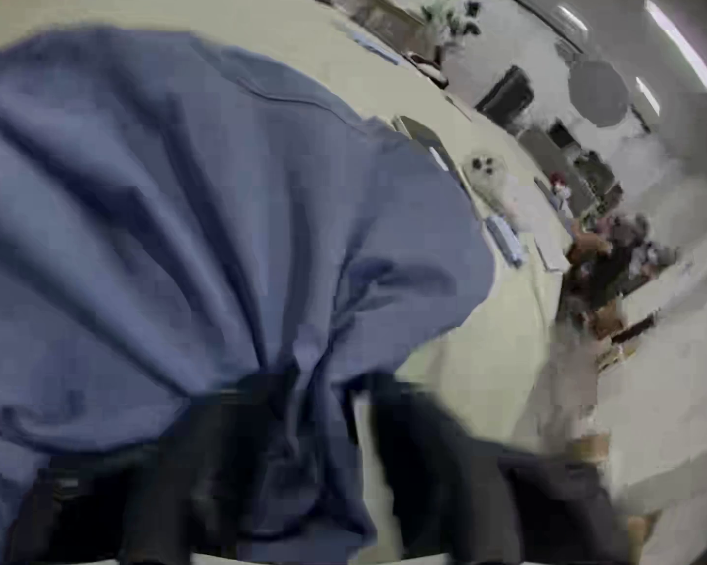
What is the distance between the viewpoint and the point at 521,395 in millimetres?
238

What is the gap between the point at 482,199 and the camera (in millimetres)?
366

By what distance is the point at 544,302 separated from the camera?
1.108 feet

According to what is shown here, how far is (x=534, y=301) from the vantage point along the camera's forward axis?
318 millimetres

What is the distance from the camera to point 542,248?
0.404 meters

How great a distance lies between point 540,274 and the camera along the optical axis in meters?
0.363

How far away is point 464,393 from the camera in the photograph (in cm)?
20.4

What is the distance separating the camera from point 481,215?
0.344 m

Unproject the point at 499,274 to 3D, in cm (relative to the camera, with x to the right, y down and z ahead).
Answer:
(16.8, -0.5, 29.5)

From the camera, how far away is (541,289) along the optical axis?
34.4 centimetres
